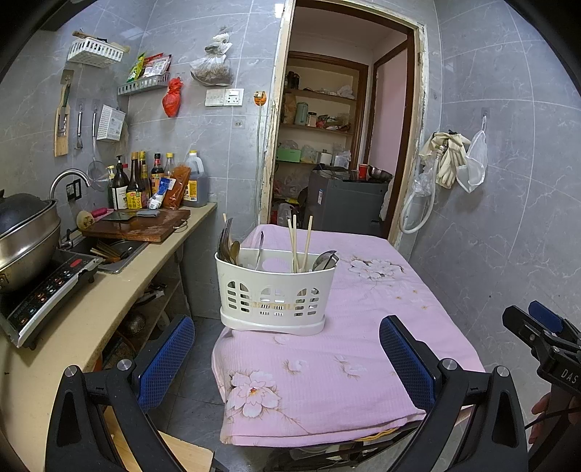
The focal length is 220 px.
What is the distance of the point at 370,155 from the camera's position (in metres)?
1.833

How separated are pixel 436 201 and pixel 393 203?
25.6 cm

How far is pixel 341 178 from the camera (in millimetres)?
1404

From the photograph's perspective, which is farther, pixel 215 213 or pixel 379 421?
pixel 215 213

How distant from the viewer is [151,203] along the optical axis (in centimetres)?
81.7

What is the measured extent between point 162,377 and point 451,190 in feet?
3.729

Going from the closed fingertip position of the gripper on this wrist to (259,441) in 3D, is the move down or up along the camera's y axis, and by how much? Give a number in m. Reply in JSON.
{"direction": "down", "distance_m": 0.186}

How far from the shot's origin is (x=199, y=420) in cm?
71.1

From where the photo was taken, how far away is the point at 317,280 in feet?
1.074

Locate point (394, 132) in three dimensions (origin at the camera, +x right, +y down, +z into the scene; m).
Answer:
(0.805, -0.905, 1.360)

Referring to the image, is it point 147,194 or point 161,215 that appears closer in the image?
point 161,215

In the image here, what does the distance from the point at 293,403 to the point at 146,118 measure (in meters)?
1.233

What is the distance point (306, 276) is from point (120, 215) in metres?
0.812

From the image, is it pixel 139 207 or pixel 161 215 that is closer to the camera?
pixel 161 215

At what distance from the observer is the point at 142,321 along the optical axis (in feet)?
2.359

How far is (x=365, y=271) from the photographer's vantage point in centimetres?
60.1

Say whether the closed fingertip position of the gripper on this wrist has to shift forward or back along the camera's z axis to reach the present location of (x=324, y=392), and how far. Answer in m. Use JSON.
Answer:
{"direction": "forward", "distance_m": 0.114}

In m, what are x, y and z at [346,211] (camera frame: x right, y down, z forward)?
(0.397, -0.275, 1.434)

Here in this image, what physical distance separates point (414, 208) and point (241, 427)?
1176 millimetres

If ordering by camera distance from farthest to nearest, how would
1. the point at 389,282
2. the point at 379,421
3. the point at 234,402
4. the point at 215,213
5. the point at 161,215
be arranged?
the point at 215,213 > the point at 161,215 > the point at 389,282 > the point at 234,402 > the point at 379,421

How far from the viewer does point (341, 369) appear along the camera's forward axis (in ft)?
0.904

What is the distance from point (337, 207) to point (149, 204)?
43.55 inches

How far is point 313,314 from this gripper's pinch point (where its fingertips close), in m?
0.239

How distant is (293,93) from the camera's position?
1.835 m

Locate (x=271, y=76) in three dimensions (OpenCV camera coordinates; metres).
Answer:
(-0.071, -0.778, 0.754)

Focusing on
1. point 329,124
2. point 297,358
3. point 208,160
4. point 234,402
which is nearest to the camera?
point 234,402

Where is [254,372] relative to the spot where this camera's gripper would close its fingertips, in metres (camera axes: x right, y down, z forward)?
(-0.046, 0.132, 0.147)
